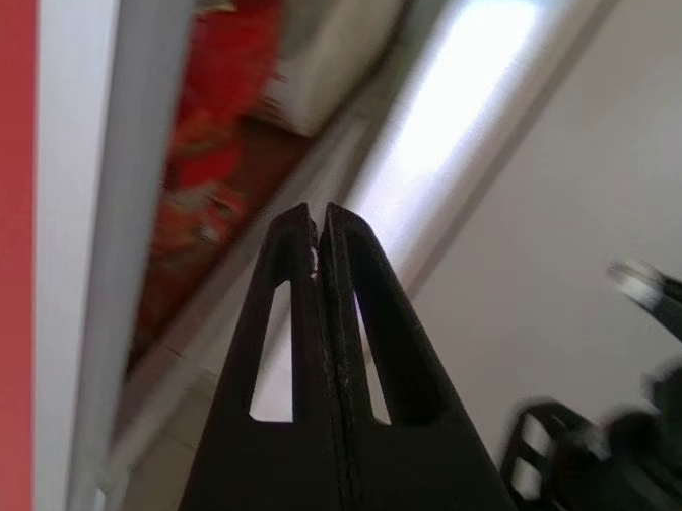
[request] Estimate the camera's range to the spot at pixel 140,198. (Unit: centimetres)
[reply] 22 cm.
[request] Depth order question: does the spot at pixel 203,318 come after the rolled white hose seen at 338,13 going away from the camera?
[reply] No.
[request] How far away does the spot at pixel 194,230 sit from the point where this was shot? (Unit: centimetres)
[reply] 51 cm.
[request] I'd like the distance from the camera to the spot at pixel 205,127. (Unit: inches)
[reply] 17 in.
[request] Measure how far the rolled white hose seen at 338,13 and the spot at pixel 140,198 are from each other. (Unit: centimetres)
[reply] 40 cm.
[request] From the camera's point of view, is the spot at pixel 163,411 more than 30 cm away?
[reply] Yes.
